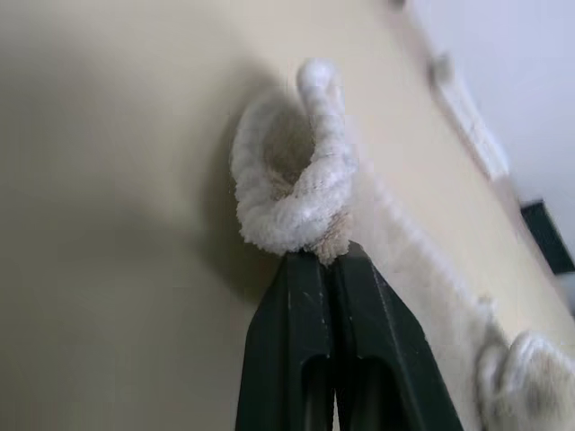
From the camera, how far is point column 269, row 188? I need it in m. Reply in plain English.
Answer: Point column 269, row 188 is at a depth of 0.095 m.
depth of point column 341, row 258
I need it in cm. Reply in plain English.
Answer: In this image, the depth of point column 341, row 258 is roughly 7.4 cm.
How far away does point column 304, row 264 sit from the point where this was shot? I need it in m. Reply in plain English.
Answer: Point column 304, row 264 has a depth from the camera of 0.072 m.
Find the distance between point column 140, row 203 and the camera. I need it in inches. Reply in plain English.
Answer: The depth of point column 140, row 203 is 3.6 in.
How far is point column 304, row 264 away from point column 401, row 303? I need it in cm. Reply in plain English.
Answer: Straight-line distance, point column 304, row 264 to point column 401, row 303: 2.0 cm.
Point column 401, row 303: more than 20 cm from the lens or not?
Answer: no
